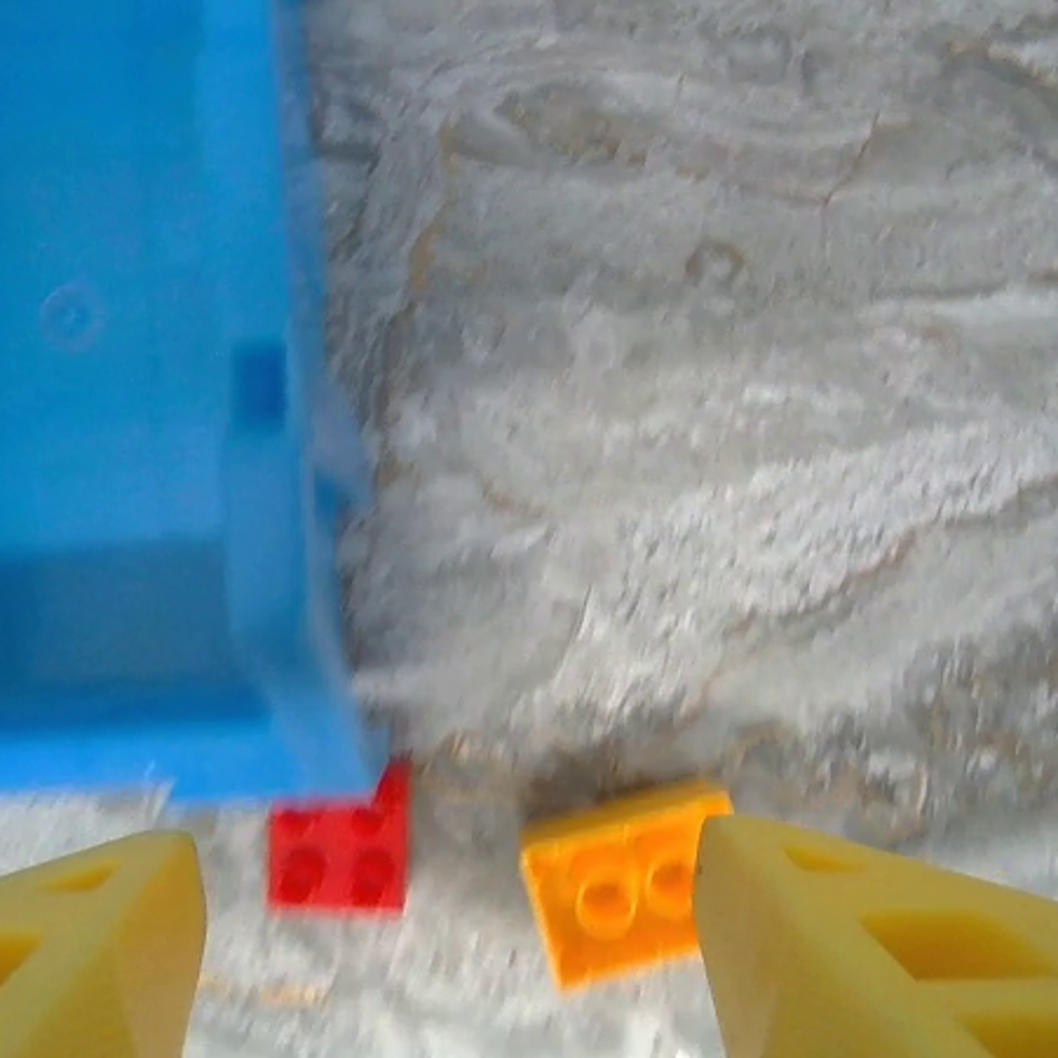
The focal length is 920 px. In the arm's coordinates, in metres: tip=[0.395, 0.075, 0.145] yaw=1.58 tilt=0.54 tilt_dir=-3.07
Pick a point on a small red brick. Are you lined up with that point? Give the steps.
Small red brick: at (338, 855)
Spot straight below the gripper: (464, 714)
Offset right in the image ≈ -0.028 m
Offset up in the image ≈ -0.030 m
Image right, in the arm's axes = (cos(yaw), sin(yaw)) = (cos(1.58), sin(1.58)) = (-0.009, 1.000)
Image up, in the arm's axes = (-sin(yaw), cos(yaw)) = (-1.000, -0.009)
Move = offset right * image right + offset up * image up = -0.028 * (-0.009, 1.000) + (-0.030) * (-1.000, -0.009) = (0.030, -0.028) m
New position = tip + move = (0.395, 0.075) + (0.030, -0.028) = (0.425, 0.047) m
Length of the move = sqrt(0.030^2 + (-0.028)^2) = 0.041 m
Lined up (within 0.02 m)? 0.041 >= 0.02, so no
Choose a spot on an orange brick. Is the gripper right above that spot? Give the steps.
Orange brick: at (627, 876)
Spot straight below the gripper: (464, 714)
Offset right in the image ≈ 0.036 m
Offset up in the image ≈ -0.034 m
Image right, in the arm's axes = (cos(yaw), sin(yaw)) = (cos(1.58), sin(1.58)) = (-0.009, 1.000)
Image up, in the arm's axes = (-sin(yaw), cos(yaw)) = (-1.000, -0.009)
Move = offset right * image right + offset up * image up = 0.036 * (-0.009, 1.000) + (-0.034) * (-1.000, -0.009) = (0.034, 0.036) m
New position = tip + move = (0.395, 0.075) + (0.034, 0.036) = (0.429, 0.111) m
Length of the move = sqrt(0.034^2 + 0.036^2) = 0.050 m
Lined up (within 0.02 m)? 0.050 >= 0.02, so no
